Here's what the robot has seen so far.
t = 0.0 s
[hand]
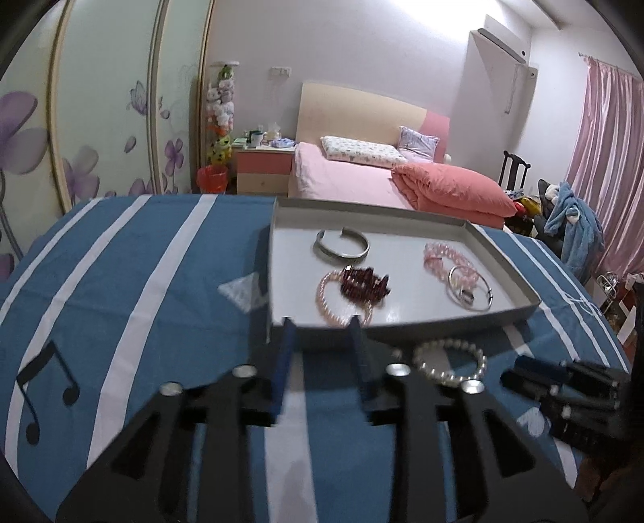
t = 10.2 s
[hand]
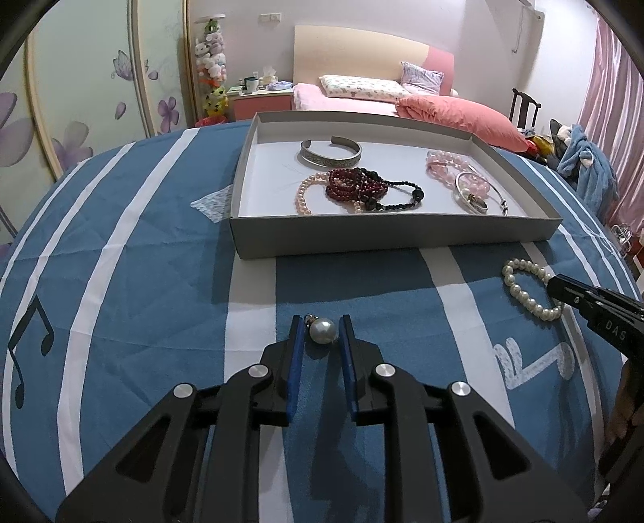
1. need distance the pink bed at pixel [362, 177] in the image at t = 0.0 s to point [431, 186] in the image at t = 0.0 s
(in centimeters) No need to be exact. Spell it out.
Fifty-one centimetres
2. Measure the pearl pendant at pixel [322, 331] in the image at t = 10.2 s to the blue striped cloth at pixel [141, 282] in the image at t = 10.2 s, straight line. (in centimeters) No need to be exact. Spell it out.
Thirteen centimetres
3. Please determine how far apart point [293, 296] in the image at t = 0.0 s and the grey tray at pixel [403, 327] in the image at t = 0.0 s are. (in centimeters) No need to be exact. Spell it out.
Ten centimetres
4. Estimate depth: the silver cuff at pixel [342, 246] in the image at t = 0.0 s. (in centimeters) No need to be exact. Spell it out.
Thirty centimetres
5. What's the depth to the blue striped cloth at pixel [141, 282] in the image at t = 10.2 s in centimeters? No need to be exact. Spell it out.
Fourteen centimetres
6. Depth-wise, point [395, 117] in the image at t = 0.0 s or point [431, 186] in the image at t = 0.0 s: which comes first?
Point [431, 186] in the image at t = 0.0 s
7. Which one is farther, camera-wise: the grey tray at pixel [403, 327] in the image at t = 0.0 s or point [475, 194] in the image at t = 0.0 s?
Point [475, 194] in the image at t = 0.0 s
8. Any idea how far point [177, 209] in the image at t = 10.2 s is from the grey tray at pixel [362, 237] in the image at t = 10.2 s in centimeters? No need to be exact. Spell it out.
Sixteen centimetres
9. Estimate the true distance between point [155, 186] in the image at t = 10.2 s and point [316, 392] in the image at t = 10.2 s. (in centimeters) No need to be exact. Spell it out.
Twenty-four centimetres
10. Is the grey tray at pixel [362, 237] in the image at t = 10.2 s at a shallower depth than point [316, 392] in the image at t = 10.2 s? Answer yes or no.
No
